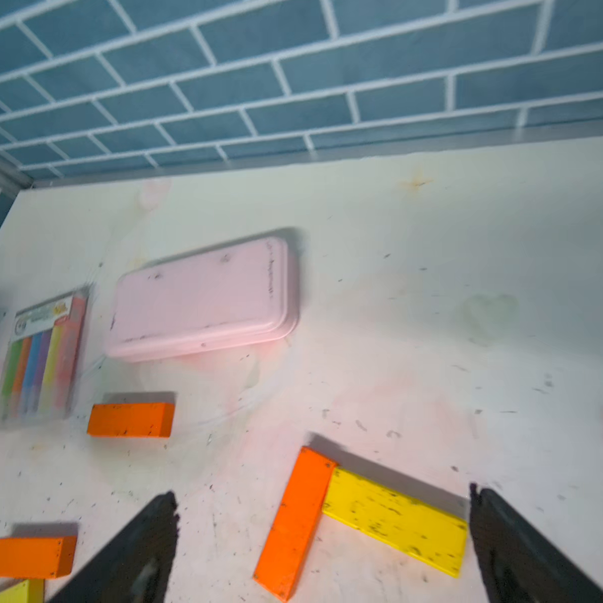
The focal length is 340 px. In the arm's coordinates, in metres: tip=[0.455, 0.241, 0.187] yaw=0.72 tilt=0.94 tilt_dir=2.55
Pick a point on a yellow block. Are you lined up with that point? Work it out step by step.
Yellow block: pixel (426, 532)
Where the gripper would land if lowered straight down: (393, 493)
Offset right in the picture ≈ 0.020 m
Offset up in the picture ≈ -0.020 m
Picture right, in the arm's axes = (cos(yaw), sin(yaw)) = (cos(0.72), sin(0.72)) = (0.752, 0.659)
Picture up, in the arm's axes = (-sin(yaw), cos(yaw)) = (-0.659, 0.752)
Move = offset right × picture right + offset up × picture up = 0.020 × (0.752, 0.659) + (-0.020) × (-0.659, 0.752) = (0.028, -0.002) m
Target = tip + move = (0.455, 0.241) + (0.028, -0.002) = (0.483, 0.239) m
Distance to move = √(0.028² + (-0.002)²) = 0.028 m
Lined up (within 0.02 m)? 0.028 ≥ 0.02, so no
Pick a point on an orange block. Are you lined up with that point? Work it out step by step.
Orange block: pixel (298, 513)
Where the gripper would land if lowered straight down: (393, 493)
Offset right in the picture ≈ -0.067 m
Offset up in the picture ≈ -0.013 m
Picture right, in the arm's axes = (cos(yaw), sin(yaw)) = (cos(0.72), sin(0.72)) = (0.752, 0.659)
Picture up, in the arm's axes = (-sin(yaw), cos(yaw)) = (-0.659, 0.752)
Move = offset right × picture right + offset up × picture up = -0.067 × (0.752, 0.659) + (-0.013) × (-0.659, 0.752) = (-0.042, -0.054) m
Target = tip + move = (0.455, 0.241) + (-0.042, -0.054) = (0.413, 0.187) m
Distance to move = √((-0.042)² + (-0.054)²) = 0.068 m
Lined up (within 0.02 m)? 0.068 ≥ 0.02, so no
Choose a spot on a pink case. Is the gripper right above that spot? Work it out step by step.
Pink case: pixel (215, 300)
Where the gripper would land if lowered straight down: (393, 493)
Offset right in the picture ≈ -0.143 m
Offset up in the picture ≈ 0.146 m
Picture right, in the arm's axes = (cos(yaw), sin(yaw)) = (cos(0.72), sin(0.72)) = (0.752, 0.659)
Picture up, in the arm's axes = (-sin(yaw), cos(yaw)) = (-0.659, 0.752)
Move = offset right × picture right + offset up × picture up = -0.143 × (0.752, 0.659) + 0.146 × (-0.659, 0.752) = (-0.204, 0.016) m
Target = tip + move = (0.455, 0.241) + (-0.204, 0.016) = (0.251, 0.257) m
Distance to move = √((-0.204)² + 0.016²) = 0.205 m
Lined up (within 0.02 m)? 0.205 ≥ 0.02, so no
